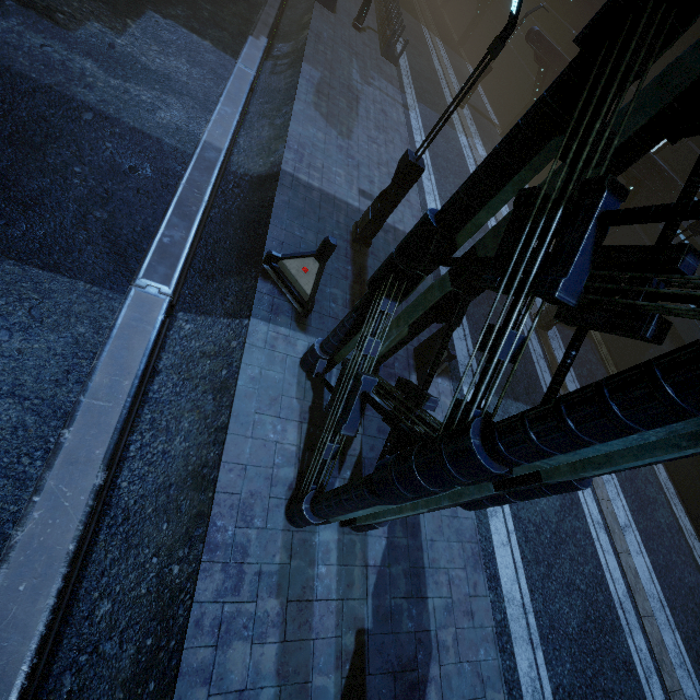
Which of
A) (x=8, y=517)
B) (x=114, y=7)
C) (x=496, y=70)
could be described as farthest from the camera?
(x=496, y=70)

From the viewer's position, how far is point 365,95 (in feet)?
49.3

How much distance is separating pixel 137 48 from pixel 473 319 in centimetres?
1294

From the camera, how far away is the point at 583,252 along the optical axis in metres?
2.31

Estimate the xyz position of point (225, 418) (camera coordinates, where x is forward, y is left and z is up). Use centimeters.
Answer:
(557, 198, -109)

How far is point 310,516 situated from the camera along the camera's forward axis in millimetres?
4641

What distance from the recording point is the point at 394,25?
19812mm

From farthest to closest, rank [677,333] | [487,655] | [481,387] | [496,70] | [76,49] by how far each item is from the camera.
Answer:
[496,70] > [677,333] > [76,49] > [487,655] > [481,387]

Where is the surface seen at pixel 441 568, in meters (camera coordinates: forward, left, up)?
(6.02, -1.57, -3.75)

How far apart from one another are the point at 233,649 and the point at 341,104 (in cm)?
1586

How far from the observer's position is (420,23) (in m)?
29.4

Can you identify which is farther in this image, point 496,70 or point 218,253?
point 496,70

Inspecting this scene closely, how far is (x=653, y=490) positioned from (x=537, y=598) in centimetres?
734

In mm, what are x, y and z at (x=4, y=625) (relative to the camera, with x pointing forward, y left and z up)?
(3615, 3564, -2841)

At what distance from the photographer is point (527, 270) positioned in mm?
2623

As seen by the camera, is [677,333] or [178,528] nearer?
[178,528]

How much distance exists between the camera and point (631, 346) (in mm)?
14188

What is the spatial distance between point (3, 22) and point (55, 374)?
948cm

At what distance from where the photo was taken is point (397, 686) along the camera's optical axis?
4820 mm

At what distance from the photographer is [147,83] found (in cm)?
995

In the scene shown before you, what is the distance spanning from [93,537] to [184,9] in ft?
57.5

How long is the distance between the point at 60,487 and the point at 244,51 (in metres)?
14.4

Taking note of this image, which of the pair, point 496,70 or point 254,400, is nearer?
point 254,400
